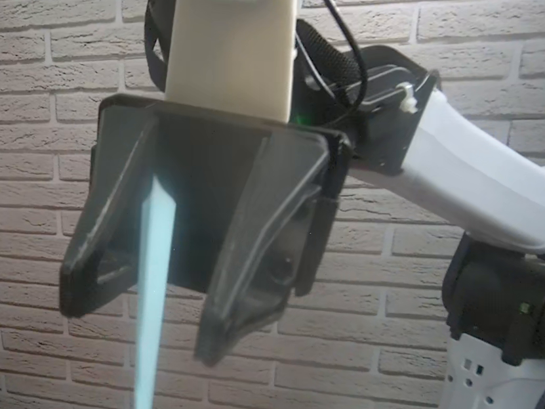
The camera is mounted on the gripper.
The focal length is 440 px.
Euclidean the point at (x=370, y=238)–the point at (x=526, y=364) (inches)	12.6
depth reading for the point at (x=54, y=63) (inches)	26.2
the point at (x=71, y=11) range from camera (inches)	25.8
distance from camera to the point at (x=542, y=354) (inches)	16.4
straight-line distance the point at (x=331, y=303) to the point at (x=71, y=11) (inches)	23.4
